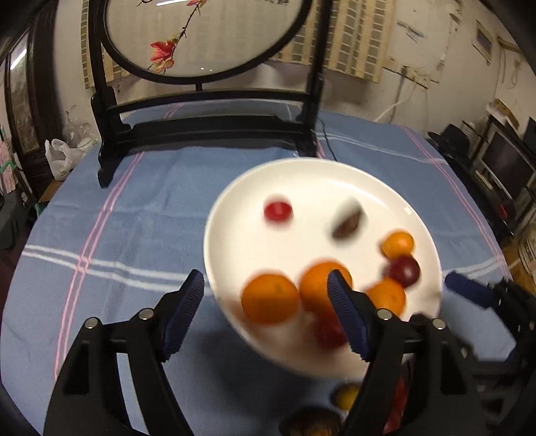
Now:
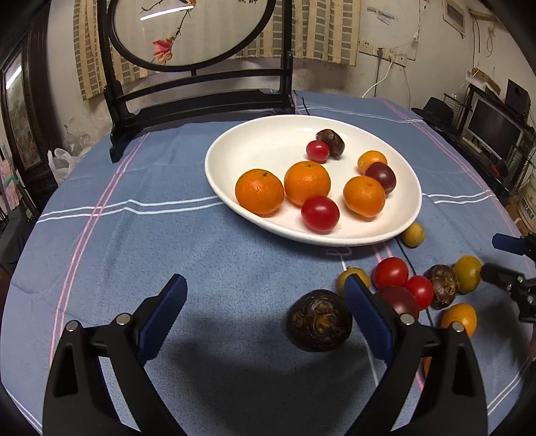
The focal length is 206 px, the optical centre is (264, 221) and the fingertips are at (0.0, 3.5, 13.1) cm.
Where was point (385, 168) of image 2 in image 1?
[411, 263]
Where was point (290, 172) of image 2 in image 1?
[308, 277]
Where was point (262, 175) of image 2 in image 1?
[274, 287]
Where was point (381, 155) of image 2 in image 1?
[409, 238]
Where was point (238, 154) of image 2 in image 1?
[245, 221]
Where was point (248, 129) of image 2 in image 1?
[260, 180]
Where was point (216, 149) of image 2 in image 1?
[218, 214]
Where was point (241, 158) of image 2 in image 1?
[249, 230]
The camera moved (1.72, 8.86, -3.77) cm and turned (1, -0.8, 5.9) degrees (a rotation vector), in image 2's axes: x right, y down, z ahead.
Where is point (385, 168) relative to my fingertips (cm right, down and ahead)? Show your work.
In image 1: (411, 263)
Lens distortion: too large to triangulate
Depth by eye ≈ 19.2 cm
Right of the camera ≈ 13.1 cm
Down from the camera ≈ -5.7 cm
From the fingertips = (right, down, depth) - fingertips = (13.1, -5.7, 19.2) - (0.0, 3.5, 13.1) = (13.1, -9.2, 6.1) cm
Would the fingertips close on that exact spot? no
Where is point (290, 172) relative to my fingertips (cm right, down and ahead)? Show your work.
In image 1: (308, 277)
Lens distortion: small
Without the rotation = (308, 277) rotated by (-1, 0.8, -5.9) degrees = (317, 276)
Parallax in y = 276 - 172 = 104 px
Pixels from centre = 276 - 221 = 55 px
Depth = (focal length · move down - pixels from centre · move ahead) / parallax = (206 · 8.86 - 55 · (-3.77)) / 104 = (1825.16 - (-207.35)) / 104 = 2032.51 / 104 = 19.5 cm
Right of the camera = (x - centre x) · depth / focal length = (290 - 264) · 19.5 / 206 = 2.5 cm
Down from the camera = (y - centre y) · depth / focal length = (172 - 221) · 19.5 / 206 = -4.6 cm
From the fingertips = (right, down, depth) - fingertips = (2.5, -4.6, 19.5) - (0.0, 3.5, 13.1) = (2.5, -8.1, 6.4) cm
Would the fingertips close on that exact spot? no
